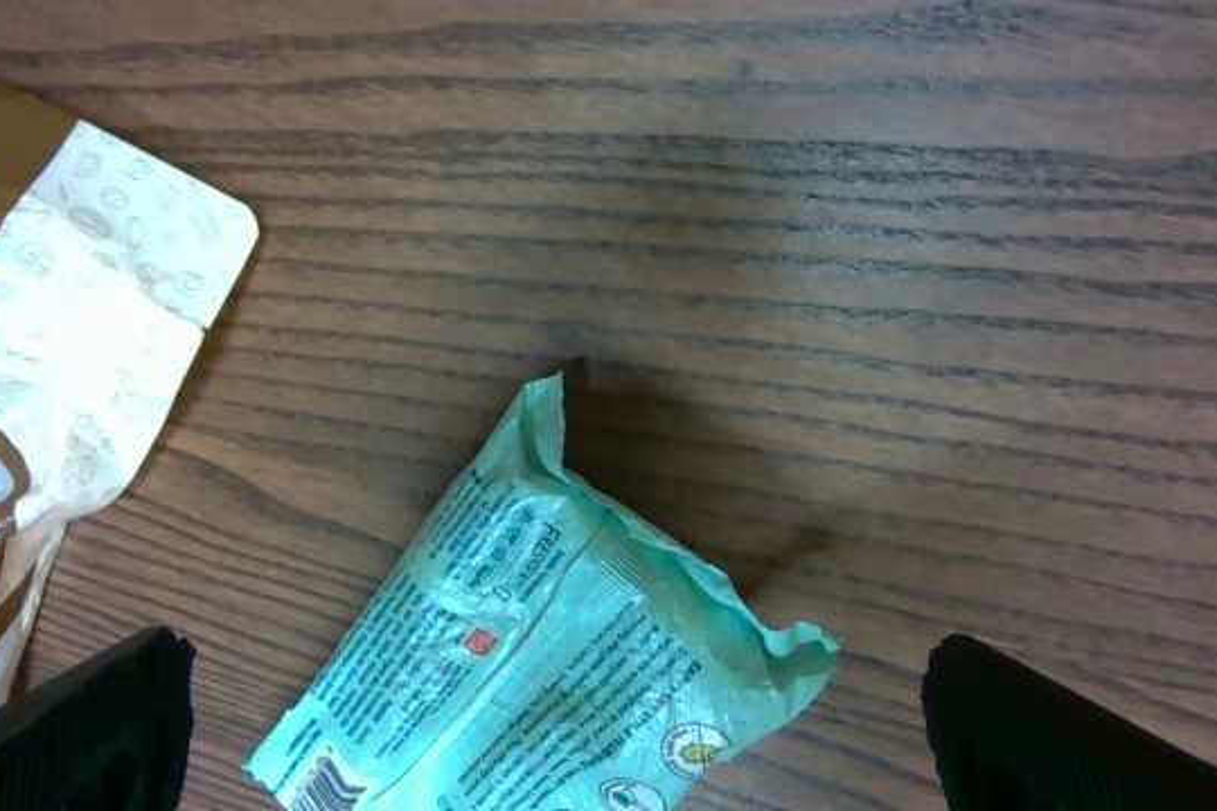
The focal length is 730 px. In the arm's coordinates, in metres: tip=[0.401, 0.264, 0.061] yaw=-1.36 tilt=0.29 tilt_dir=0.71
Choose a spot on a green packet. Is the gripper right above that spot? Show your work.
Green packet: pixel (555, 672)
Where the gripper would land: (606, 565)
Offset right in the picture: about -0.009 m
Offset up in the picture: about -0.022 m
Picture right, in the arm's axes = (cos(yaw), sin(yaw)) = (cos(-1.36), sin(-1.36)) = (0.209, -0.978)
Picture up, in the arm's axes = (-sin(yaw), cos(yaw)) = (0.978, 0.209)
Move = offset right * picture right + offset up * picture up = -0.009 * (0.209, -0.978) + (-0.022) * (0.978, 0.209) = (-0.023, 0.004) m
Target = tip + move = (0.401, 0.264) + (-0.023, 0.004) = (0.378, 0.268) m
Distance to move = sqrt((-0.023)^2 + 0.004^2) = 0.023 m
Lined up (within 0.02 m)? 0.023 >= 0.02, so no
